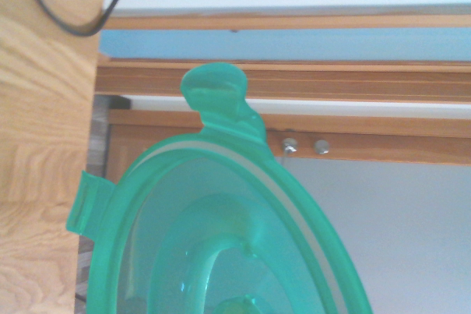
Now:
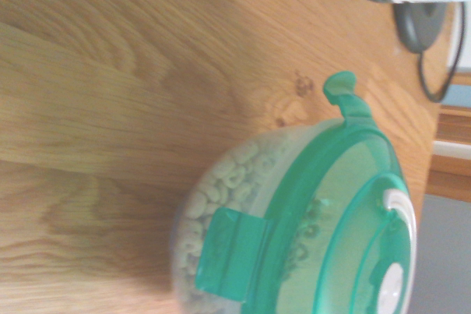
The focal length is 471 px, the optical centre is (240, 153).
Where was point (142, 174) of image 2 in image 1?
out of view
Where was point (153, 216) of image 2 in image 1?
out of view
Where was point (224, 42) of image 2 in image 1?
out of view
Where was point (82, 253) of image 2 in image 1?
out of view
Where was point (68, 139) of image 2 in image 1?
out of view
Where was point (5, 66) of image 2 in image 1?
out of view
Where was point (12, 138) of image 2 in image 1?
out of view
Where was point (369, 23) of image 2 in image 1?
out of view
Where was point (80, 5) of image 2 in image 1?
out of view
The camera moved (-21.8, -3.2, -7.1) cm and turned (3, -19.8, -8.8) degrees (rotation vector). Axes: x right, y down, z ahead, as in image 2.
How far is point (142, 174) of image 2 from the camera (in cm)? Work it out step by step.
Match in image 1: out of view, so can't triangulate
Depth ≈ 26.3 cm
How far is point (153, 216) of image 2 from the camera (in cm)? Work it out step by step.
Match in image 1: out of view, so can't triangulate
Depth ≈ 27.3 cm
